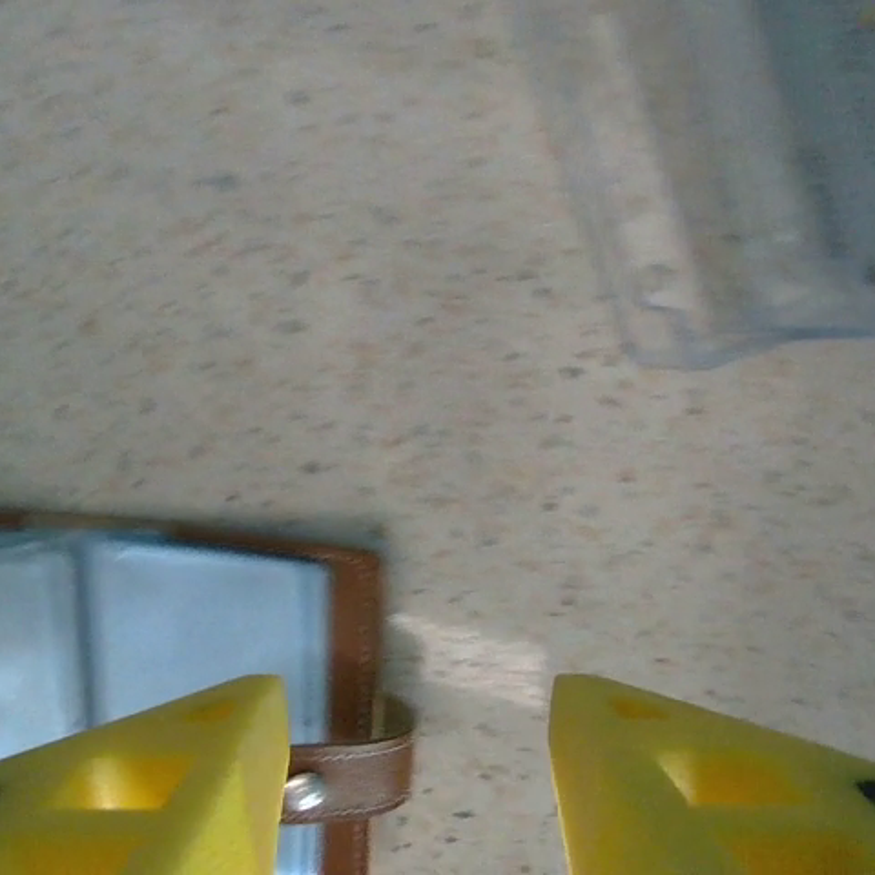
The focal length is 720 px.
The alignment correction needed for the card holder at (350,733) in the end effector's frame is 1.7 centimetres left and 7.9 centimetres down.
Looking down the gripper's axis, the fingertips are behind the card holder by 6.6 centimetres.
